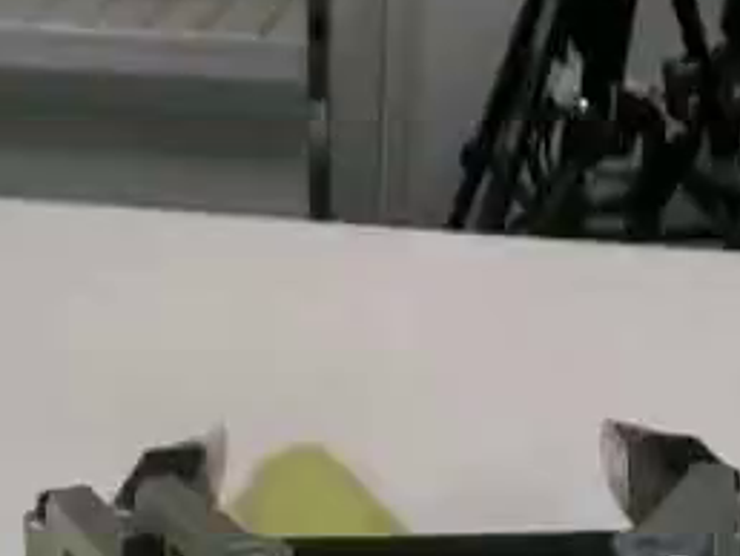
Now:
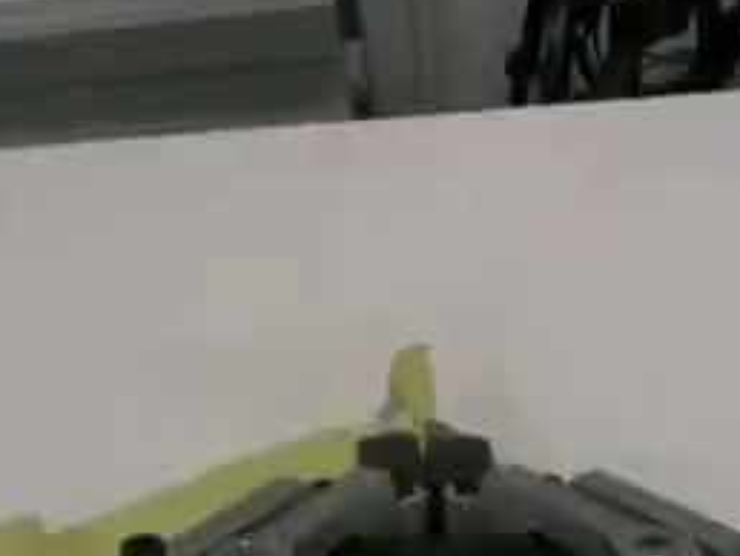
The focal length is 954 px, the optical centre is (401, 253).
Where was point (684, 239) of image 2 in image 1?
[586, 376]
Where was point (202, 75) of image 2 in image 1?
[167, 121]
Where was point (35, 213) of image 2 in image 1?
[2, 262]
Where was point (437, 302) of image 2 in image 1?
[361, 404]
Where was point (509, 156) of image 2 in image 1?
[444, 273]
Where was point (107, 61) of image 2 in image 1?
[76, 94]
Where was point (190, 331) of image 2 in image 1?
[134, 400]
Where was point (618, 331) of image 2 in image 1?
[515, 453]
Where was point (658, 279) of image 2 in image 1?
[557, 410]
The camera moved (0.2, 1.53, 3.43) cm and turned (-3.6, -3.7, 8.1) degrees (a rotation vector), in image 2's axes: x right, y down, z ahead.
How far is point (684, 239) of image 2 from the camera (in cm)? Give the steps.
In image 1: (586, 376)
Lens distortion: small
With the camera's turn undone = (586, 376) rotated by (3.6, 3.7, -8.1) degrees = (661, 285)
Disparity in y = 285 - 239 = 46 px
Pixels from centre = 285 - 253 = 32 px
Depth = (focal length · move down - pixels from centre · move ahead) / disparity = (954 · 1.53 - 32 · 3.43) / 46 = (1459.62 - 109.76) / 46 = 1349.86 / 46 = 29.3 cm
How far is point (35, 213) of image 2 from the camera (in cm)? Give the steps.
In image 1: (2, 262)
Lens distortion: small
With the camera's turn undone = (2, 262) rotated by (3.6, 3.7, -8.1) degrees = (73, 253)
Disparity in y = 253 - 213 = 40 px
Pixels from centre = 253 - 253 = 0 px
Depth = (focal length · move down - pixels from centre · move ahead) / disparity = (954 · 1.53 - 0 · 3.43) / 40 = (1459.62 - 0) / 40 = 1459.62 / 40 = 36.5 cm
